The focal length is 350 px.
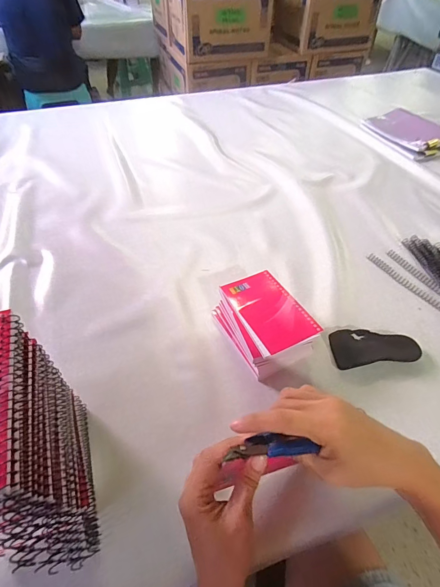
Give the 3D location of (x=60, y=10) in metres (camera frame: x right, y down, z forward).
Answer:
(-0.734, -1.302, 1.605)

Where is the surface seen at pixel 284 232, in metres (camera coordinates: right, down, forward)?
(0.121, -0.115, 0.657)

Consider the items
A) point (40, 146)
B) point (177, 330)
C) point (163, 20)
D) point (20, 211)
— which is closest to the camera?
point (177, 330)

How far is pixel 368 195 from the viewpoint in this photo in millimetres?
750

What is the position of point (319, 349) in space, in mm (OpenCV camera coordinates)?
(137, 78, 480)

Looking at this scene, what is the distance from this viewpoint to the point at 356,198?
743mm

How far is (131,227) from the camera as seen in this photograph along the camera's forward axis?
0.69m

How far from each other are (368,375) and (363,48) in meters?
1.84

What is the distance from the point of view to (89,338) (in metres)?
0.51

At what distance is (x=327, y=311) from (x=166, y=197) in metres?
0.43

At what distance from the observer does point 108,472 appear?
379 mm

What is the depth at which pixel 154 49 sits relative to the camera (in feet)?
6.33

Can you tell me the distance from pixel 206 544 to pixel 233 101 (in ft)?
3.72

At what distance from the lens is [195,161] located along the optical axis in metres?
0.86

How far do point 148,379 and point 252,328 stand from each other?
15.5cm

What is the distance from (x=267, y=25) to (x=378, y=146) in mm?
1051

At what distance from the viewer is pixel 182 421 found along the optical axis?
418mm

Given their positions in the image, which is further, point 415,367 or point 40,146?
point 40,146

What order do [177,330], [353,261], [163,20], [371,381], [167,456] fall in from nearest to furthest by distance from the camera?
[167,456], [371,381], [177,330], [353,261], [163,20]

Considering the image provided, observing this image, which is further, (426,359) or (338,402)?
(426,359)

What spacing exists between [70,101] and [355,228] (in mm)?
1744

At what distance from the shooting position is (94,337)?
19.93 inches

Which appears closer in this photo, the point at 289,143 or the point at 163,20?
the point at 289,143
